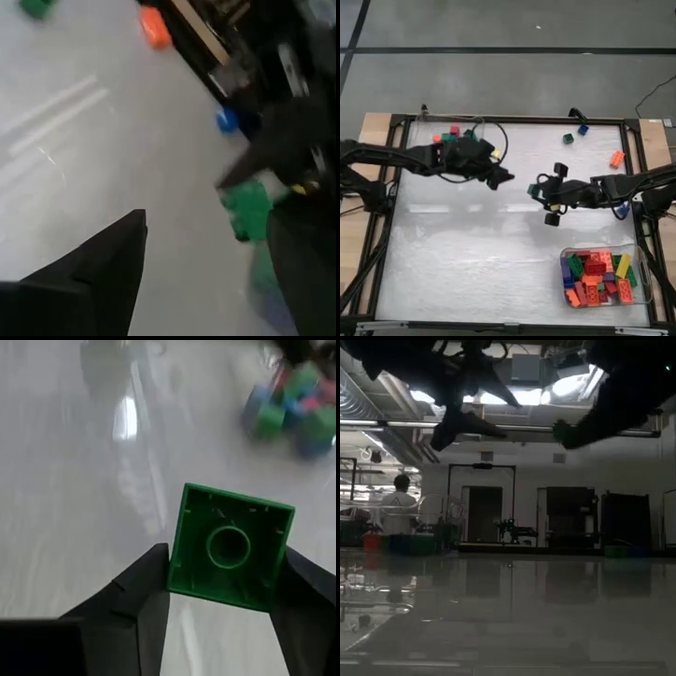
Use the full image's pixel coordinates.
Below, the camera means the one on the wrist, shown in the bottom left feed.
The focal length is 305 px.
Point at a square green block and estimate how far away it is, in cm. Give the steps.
Position in the image: (229, 547)
Edge pixels: (176, 536), (281, 560)
Span in pixels = √((281 − 176)² + (560 − 536)²) = 108 px
True span ≈ 3.2 cm
Distance from the camera = focal length × true span ÷ span in pixels = 305 × 3.2 ÷ 108 = 9.0 cm
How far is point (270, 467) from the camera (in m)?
0.368
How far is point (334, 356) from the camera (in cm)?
56.2
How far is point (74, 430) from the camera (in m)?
0.330
